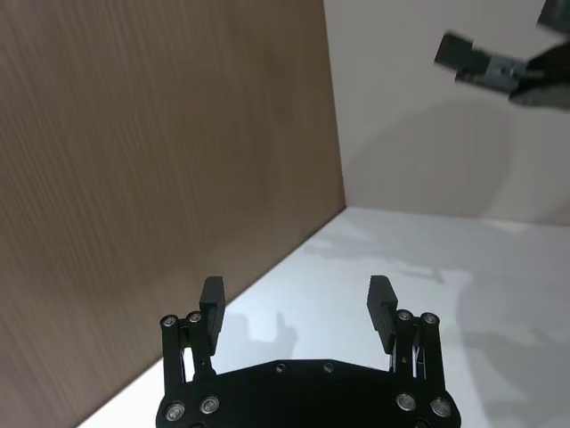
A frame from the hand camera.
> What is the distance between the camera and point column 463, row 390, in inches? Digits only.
14.1
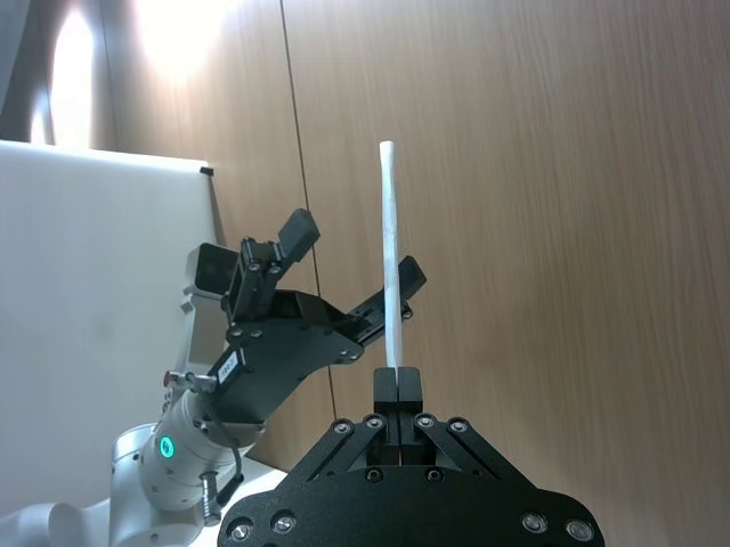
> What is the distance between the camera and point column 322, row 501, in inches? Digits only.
4.3
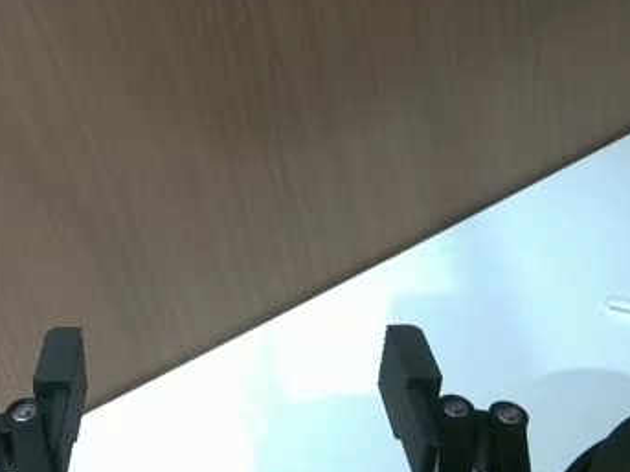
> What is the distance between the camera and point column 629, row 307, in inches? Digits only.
16.0
